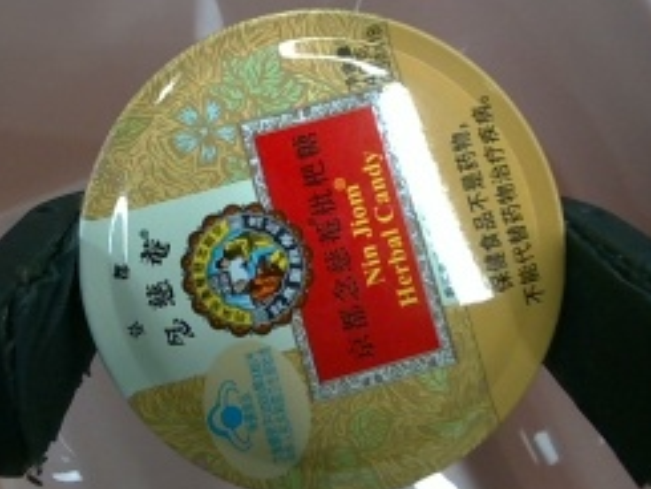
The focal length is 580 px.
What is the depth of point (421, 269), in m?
0.080
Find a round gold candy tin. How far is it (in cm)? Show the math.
Position in the image: (320, 221)
Edge pixels: (83, 255), (561, 255)
Apparent span = 561 - 83 = 478 px
Actual span: about 6.7 cm
Distance = focal length * actual span / apparent span = 580 * 6.7 / 478 = 8.1 cm
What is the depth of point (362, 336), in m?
0.079
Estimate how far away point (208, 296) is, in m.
0.079
